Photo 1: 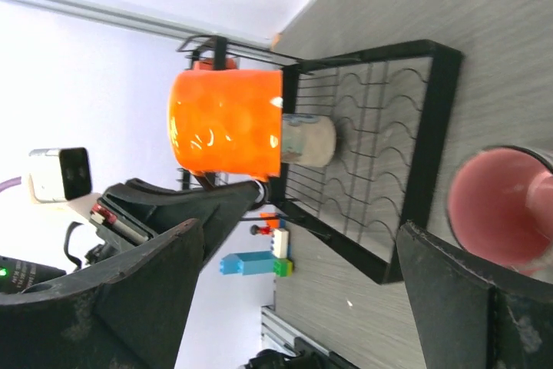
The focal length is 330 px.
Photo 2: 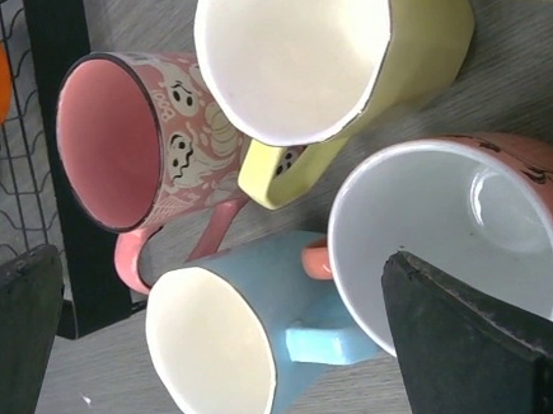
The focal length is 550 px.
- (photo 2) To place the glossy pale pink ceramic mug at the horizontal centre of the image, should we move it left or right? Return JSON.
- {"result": "right"}
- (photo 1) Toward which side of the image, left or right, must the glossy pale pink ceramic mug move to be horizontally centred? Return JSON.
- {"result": "left"}
